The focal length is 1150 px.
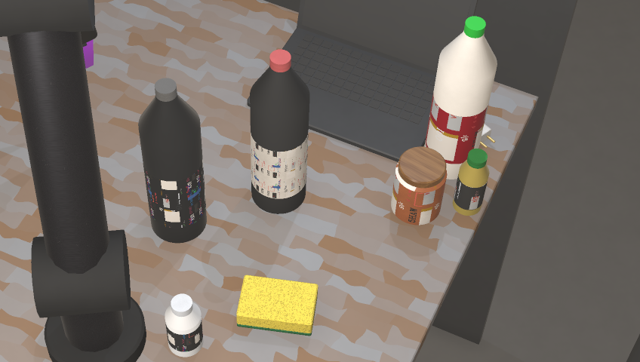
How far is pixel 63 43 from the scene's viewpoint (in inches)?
51.23

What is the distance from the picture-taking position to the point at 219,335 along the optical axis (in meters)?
1.693

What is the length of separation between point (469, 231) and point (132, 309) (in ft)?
1.786

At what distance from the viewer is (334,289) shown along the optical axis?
1.750m

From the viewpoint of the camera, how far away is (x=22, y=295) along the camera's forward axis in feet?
5.654

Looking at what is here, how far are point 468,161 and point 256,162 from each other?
1.066 feet

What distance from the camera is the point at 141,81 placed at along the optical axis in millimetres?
2005

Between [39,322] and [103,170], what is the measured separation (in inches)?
11.66

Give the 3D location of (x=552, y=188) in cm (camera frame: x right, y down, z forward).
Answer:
(62.6, 1.9, 310.1)

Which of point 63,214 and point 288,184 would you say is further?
point 288,184

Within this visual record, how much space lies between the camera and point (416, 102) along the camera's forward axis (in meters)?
1.979

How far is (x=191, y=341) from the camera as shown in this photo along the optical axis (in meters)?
1.638

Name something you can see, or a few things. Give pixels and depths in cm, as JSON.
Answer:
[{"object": "sponge", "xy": [277, 305], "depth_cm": 169.0}, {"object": "jar", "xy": [419, 185], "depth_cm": 175.2}]

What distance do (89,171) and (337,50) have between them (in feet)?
2.427

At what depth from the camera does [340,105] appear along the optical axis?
1.970 m

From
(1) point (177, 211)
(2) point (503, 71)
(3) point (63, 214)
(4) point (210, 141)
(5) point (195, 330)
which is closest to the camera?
(3) point (63, 214)

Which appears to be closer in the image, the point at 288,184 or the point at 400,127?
the point at 288,184

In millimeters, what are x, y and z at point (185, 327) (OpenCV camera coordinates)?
(-189, 206, 1609)
